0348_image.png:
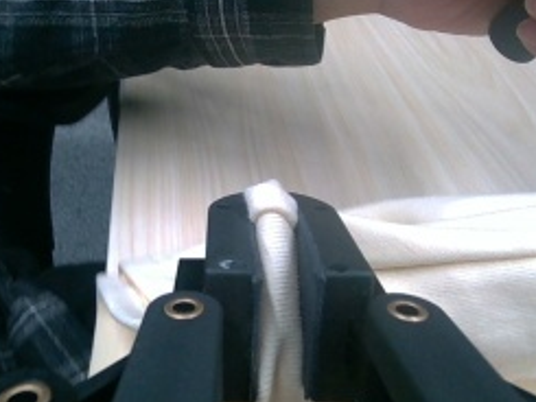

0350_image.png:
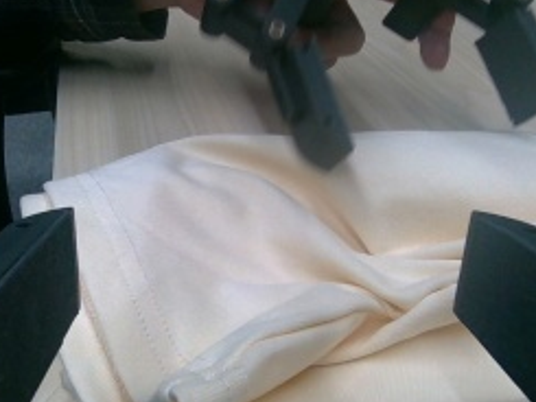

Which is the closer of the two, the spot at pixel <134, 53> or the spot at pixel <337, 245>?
The spot at pixel <337, 245> is closer to the camera.
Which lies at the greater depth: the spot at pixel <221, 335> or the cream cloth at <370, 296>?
It would be the cream cloth at <370, 296>.
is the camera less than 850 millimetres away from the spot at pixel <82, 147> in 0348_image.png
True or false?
False
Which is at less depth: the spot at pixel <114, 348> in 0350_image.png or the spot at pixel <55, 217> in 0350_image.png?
The spot at pixel <55, 217> in 0350_image.png is nearer the lens.
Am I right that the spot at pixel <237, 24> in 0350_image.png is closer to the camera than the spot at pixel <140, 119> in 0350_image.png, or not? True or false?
True
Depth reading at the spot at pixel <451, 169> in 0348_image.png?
Its depth is about 270 millimetres.
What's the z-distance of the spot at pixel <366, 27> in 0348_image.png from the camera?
Somewhere near 386 millimetres.
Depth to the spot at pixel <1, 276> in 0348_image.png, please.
The camera is 304 millimetres from the spot at pixel <1, 276> in 0348_image.png.
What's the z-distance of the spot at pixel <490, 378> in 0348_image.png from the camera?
About 60 millimetres from the camera.
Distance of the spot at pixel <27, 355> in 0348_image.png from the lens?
Approximately 268 millimetres.
